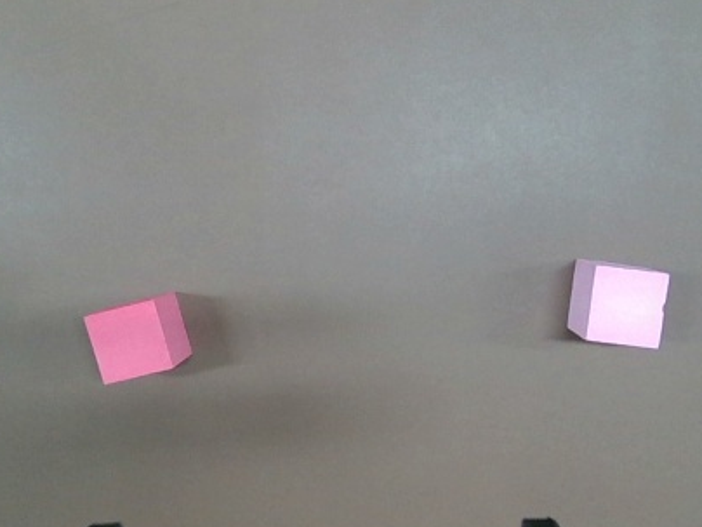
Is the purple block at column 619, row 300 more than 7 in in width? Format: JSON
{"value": false}

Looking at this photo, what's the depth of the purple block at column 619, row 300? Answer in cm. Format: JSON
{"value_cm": 53.5}

